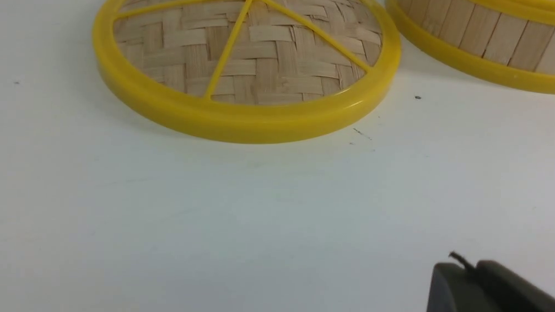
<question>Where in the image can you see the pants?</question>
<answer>not in frame</answer>
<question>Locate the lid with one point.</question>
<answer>[249, 57]</answer>
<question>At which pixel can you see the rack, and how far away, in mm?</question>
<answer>not in view</answer>
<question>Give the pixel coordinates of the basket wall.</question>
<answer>[503, 34]</answer>
